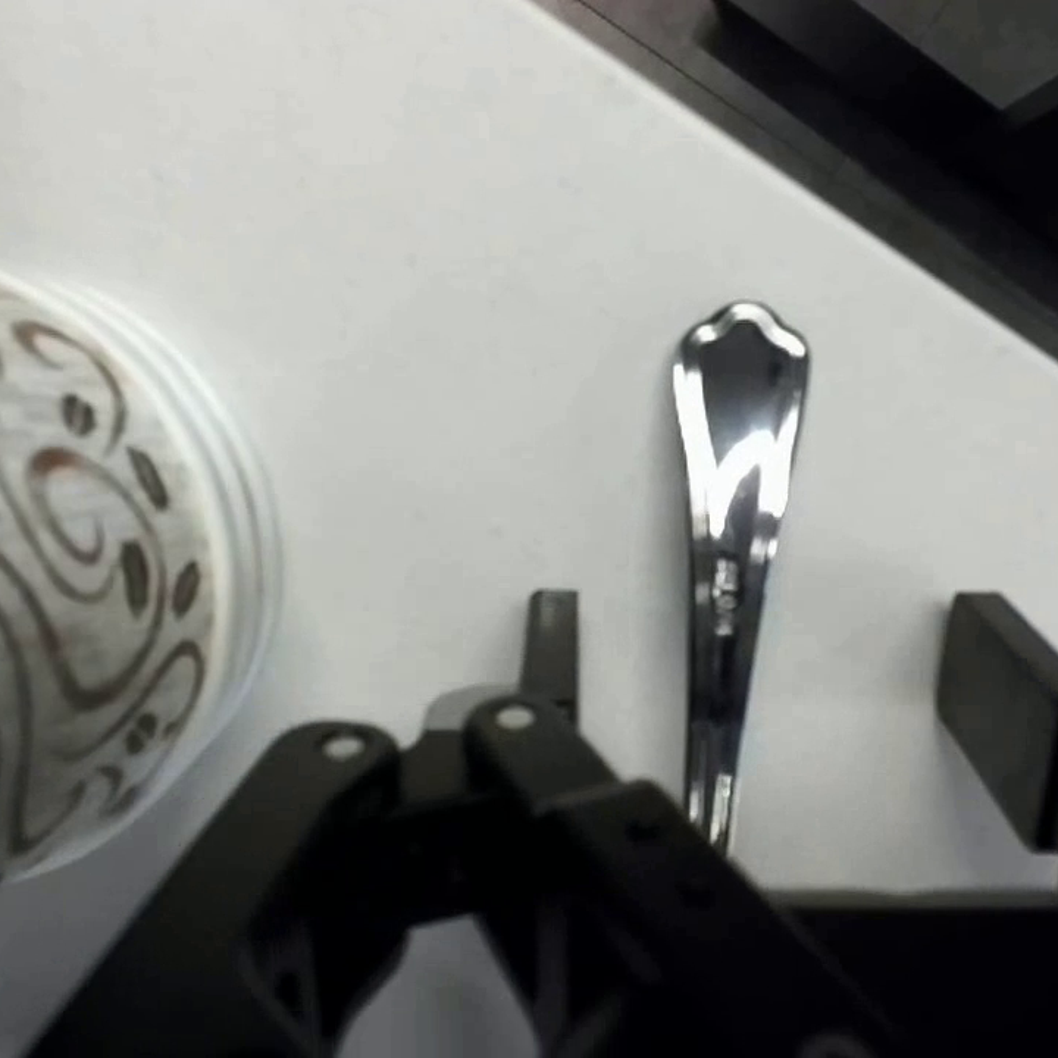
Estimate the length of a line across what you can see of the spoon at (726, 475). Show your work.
Real span ≈ 7.6 cm
Edge pixels: (684, 785), (750, 305)
Apparent span = √((750 - 684)² + (785 - 305)²) = 485 px
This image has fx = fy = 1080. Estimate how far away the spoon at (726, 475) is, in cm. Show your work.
Distance from the camera = focal length · real span / apparent span = 1080 · 7.6 / 485 = 16.9 cm
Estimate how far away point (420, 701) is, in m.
0.174
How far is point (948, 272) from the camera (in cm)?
100.7
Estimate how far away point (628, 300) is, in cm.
16.5
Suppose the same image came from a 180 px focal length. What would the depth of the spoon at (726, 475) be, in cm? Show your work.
Distance from the camera = focal length · real span / apparent span = 180 · 7.6 / 485 = 2.8 cm
